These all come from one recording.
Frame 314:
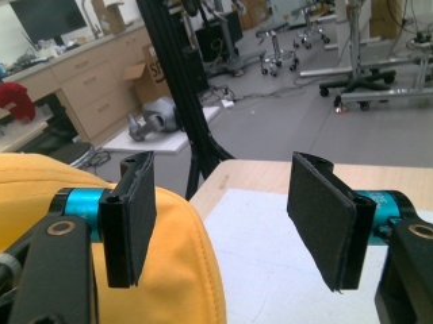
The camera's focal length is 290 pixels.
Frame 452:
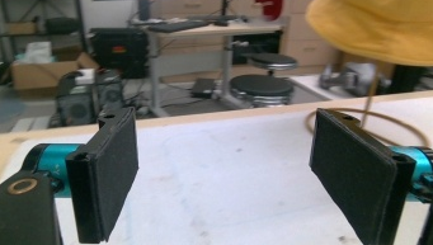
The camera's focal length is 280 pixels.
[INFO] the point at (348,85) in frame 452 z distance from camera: 2.30m
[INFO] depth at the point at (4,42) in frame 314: 2.48m
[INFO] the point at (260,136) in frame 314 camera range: 2.02m
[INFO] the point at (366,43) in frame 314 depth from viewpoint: 2.90m
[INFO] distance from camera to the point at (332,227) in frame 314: 0.08m
